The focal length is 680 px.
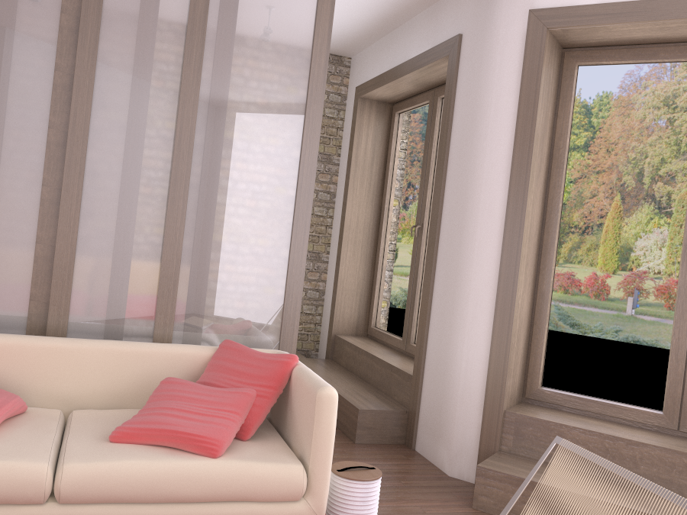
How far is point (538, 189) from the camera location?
4.20 meters

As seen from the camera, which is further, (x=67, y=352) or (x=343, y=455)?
(x=343, y=455)

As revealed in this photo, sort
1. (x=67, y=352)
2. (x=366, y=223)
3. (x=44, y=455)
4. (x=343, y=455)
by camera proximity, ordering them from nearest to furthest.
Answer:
(x=44, y=455), (x=67, y=352), (x=343, y=455), (x=366, y=223)

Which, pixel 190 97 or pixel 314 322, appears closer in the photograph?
pixel 190 97

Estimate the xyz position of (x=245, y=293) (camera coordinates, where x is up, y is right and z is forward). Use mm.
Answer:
(-200, -548, 3769)

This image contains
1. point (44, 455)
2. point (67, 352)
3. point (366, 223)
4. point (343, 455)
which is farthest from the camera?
point (366, 223)

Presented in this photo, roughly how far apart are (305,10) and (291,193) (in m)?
1.03

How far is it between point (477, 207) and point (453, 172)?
445 millimetres

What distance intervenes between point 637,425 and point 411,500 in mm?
1436

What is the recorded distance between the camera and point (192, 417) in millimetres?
2878

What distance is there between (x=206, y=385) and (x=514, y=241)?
1.99m

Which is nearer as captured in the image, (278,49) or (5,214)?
(5,214)

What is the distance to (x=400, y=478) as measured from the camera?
13.4ft

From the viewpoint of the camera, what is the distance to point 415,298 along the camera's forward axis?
18.5ft

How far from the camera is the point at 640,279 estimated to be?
4.07m

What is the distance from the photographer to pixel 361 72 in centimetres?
653

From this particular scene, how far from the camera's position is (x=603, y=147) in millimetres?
4194

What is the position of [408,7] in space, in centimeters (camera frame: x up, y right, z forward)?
(195, 50, 524)

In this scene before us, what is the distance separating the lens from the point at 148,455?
268 cm

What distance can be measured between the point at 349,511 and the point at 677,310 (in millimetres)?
2263

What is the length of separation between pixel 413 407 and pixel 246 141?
87.3 inches

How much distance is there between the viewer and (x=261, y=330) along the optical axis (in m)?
3.81

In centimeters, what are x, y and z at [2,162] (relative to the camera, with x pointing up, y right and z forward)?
(49, -174, 341)
